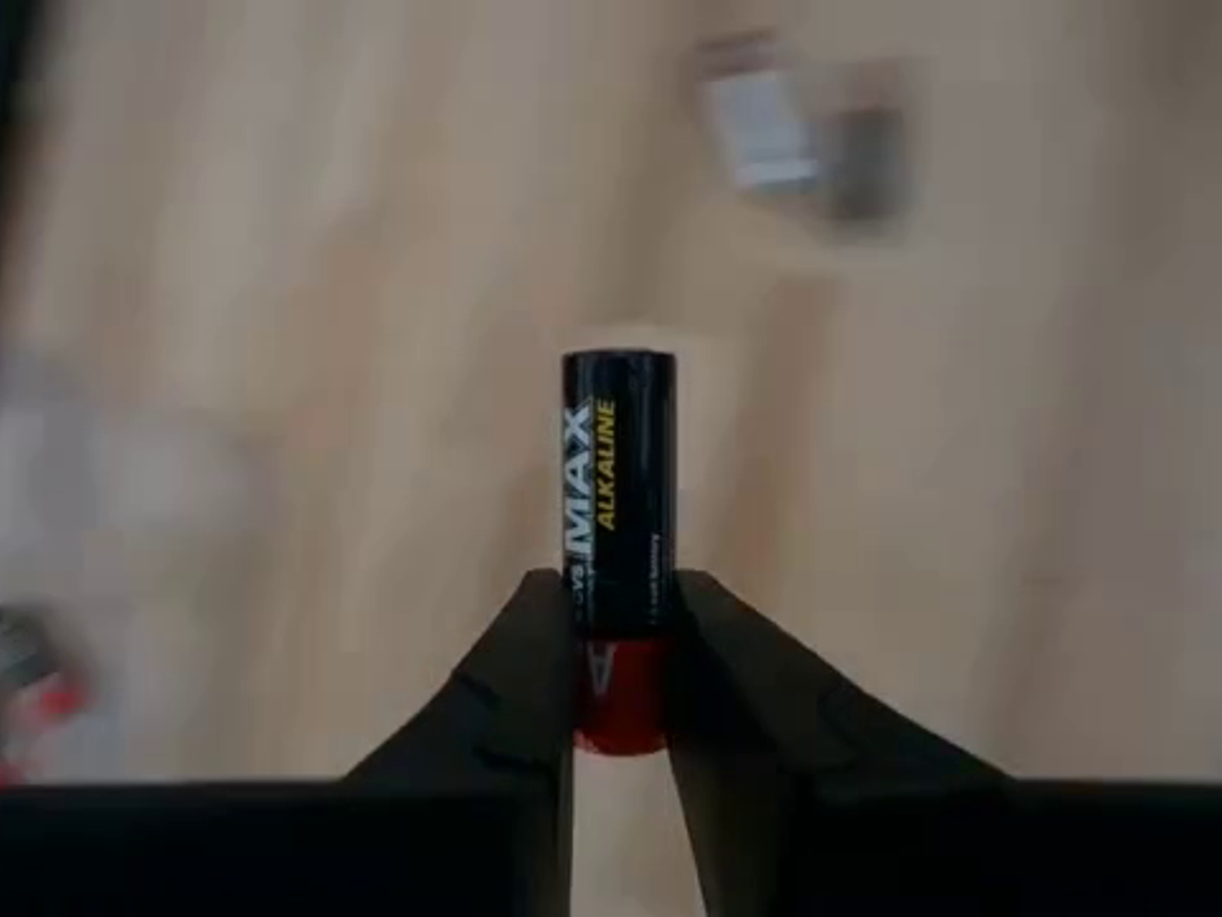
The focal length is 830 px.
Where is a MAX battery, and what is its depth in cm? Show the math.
Pixel: (614, 380)
Edges: (616, 350), (621, 752)
Apparent size = sqrt((621 - 616)^2 + (752 - 350)^2) = 402 px
True size: about 4.5 cm
Depth = focal length * true size / apparent size = 830 * 4.5 / 402 = 9.3 cm
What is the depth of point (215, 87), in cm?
30.7
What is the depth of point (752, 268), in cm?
25.4
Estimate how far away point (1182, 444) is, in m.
0.223
